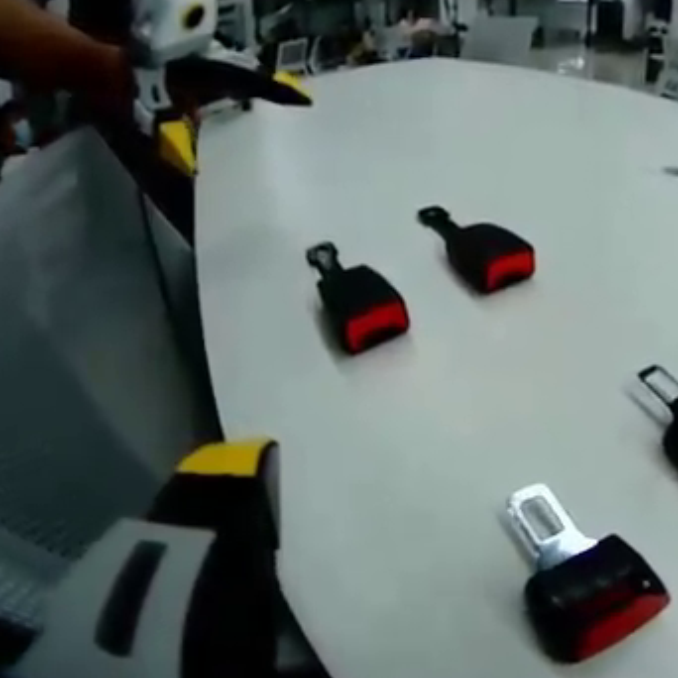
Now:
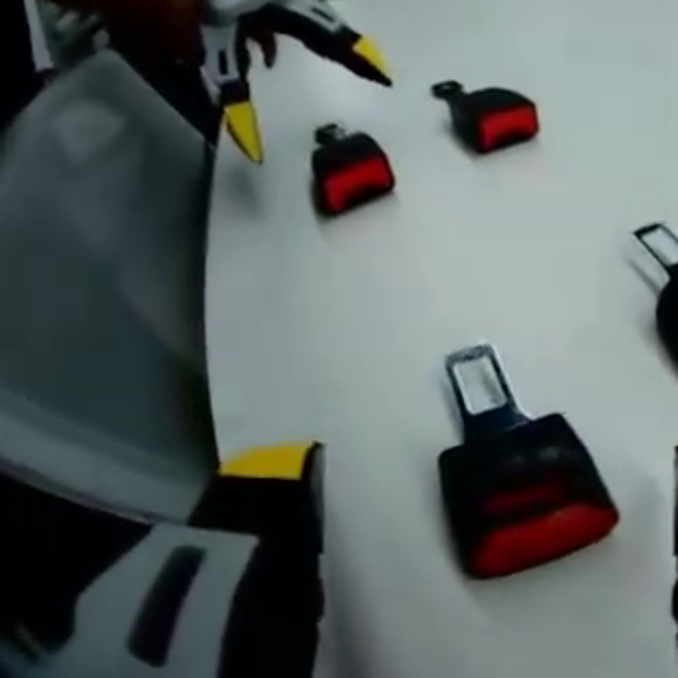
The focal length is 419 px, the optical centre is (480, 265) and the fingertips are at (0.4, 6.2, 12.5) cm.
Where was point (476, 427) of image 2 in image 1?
[547, 554]
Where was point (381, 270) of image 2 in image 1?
[414, 416]
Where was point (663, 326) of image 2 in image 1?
[671, 452]
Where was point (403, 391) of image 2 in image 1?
[468, 531]
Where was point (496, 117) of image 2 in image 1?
[500, 261]
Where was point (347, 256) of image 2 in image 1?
[376, 400]
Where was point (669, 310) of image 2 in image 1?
[675, 440]
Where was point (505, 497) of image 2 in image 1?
[590, 601]
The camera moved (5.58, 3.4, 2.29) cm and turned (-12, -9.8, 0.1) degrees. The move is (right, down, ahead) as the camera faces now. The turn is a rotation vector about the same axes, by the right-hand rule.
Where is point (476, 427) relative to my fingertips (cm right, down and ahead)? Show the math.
Same point in image 1: (547, 554)
Lens distortion: too large to triangulate
Depth ≈ 13.9 cm
Right of the camera ≈ -0.1 cm
Down from the camera ≈ 5.7 cm
Offset = (right, down, depth) - fingertips = (-0.1, 5.7, 13.9) - (0.4, 6.2, 12.5) = (-0.5, -0.5, 1.4) cm
If I closed now, would that point be between the fingertips? maybe
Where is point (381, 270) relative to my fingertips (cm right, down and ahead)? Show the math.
Same point in image 1: (414, 416)
Lens distortion: small
Corrected for the turn = (414, 416) rotated by (12, 9.8, -0.1) degrees = (488, 321)
Shift in x = 488 - 381 = 107 px
Pixels from centre = 488 - 480 = 8 px
Depth = (focal length · move right - pixels from centre · move ahead) / shift = (419 · 5.58 - 8 · 2.29) / 107 = (2338.02 - 18.32) / 107 = 2319.7 / 107 = 21.7 cm
Right of the camera = (x - centre x) · depth / focal length = (381 - 480) · 21.7 / 419 = -5.1 cm
Down from the camera = (y - centre y) · depth / focal length = (270 - 265) · 21.7 / 419 = 0.3 cm
Offset = (right, down, depth) - fingertips = (-5.1, 0.3, 21.7) - (0.4, 6.2, 12.5) = (-5.5, -5.9, 9.2) cm
If I closed now, would that point be between the fingertips? no
